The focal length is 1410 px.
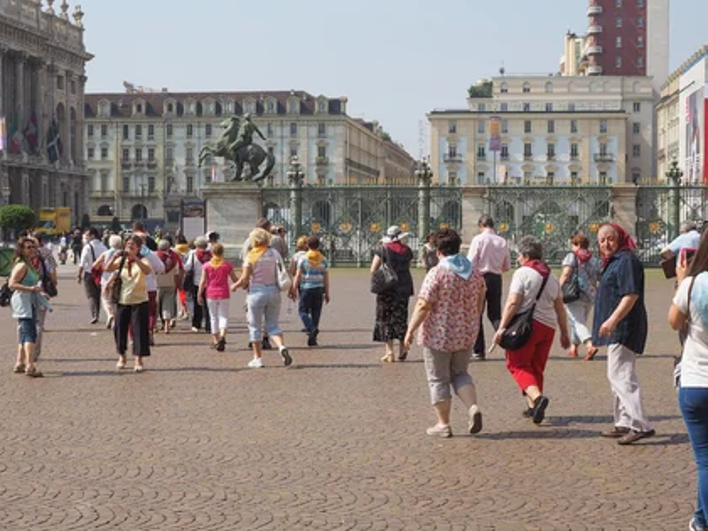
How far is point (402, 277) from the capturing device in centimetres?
1698

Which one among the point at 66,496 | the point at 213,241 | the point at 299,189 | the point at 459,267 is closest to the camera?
the point at 66,496

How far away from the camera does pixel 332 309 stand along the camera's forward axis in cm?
2726

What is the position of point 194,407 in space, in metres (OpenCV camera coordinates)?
(-1.50, 1.33, 13.19)

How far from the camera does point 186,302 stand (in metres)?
24.4

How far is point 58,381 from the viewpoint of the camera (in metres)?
15.3

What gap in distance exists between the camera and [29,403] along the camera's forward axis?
44.0 feet

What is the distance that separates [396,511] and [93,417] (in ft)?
16.0

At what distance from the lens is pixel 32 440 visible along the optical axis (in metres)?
11.1

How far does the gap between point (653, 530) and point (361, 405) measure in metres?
5.64

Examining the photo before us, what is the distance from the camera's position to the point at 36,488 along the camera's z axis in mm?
9117

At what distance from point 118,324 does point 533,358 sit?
619 centimetres

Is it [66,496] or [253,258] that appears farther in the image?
[253,258]

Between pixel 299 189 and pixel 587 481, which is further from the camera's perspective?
pixel 299 189

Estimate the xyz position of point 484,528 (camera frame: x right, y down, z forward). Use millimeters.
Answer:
(736, 1481, 7871)

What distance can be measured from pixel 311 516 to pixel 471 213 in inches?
1543

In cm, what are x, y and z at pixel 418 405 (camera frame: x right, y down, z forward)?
(61, 132, 1319)

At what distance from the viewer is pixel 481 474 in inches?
376

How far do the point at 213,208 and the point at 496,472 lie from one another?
1421 inches

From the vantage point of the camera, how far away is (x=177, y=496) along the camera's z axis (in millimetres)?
8847

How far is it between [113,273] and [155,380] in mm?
3177

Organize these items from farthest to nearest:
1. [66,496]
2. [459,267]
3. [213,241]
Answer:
[213,241] → [459,267] → [66,496]

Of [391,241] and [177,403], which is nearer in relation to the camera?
[177,403]
